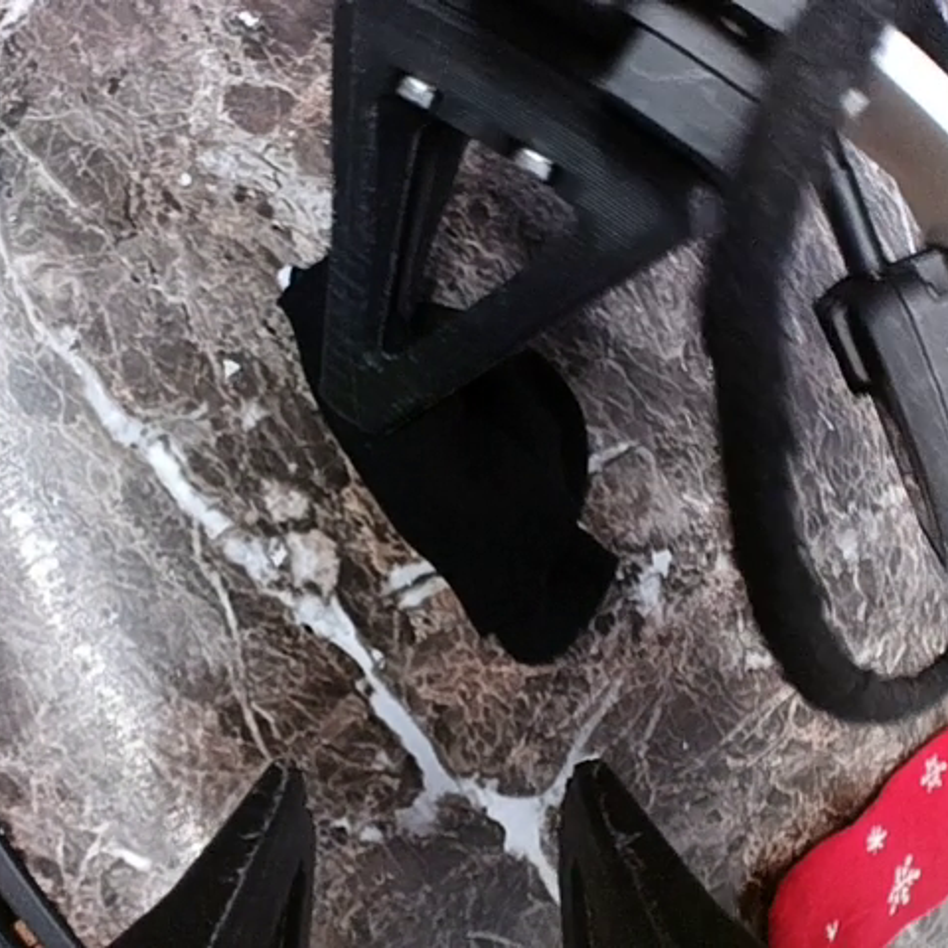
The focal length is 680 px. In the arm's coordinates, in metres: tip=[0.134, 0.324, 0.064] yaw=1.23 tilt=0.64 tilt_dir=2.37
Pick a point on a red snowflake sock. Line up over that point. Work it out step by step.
Red snowflake sock: pixel (875, 877)
Going straight down, the gripper lands at: (365, 733)
Gap right in the picture ≈ 0.182 m
Gap up in the picture ≈ -0.086 m
Picture right, in the arm's axes = (cos(yaw), sin(yaw)) = (cos(1.23), sin(1.23)) = (0.334, 0.942)
Picture up, in the arm's axes = (-sin(yaw), cos(yaw)) = (-0.942, 0.334)
Move = gap right * picture right + gap up * picture up = 0.182 * (0.334, 0.942) + (-0.086) * (-0.942, 0.334) = (0.142, 0.143) m
Target = tip + move = (0.134, 0.324) + (0.142, 0.143) = (0.276, 0.467) m
Distance to move = sqrt(0.142^2 + 0.143^2) = 0.202 m
Already lined up (within 0.02 m)? 0.202 >= 0.02, so no
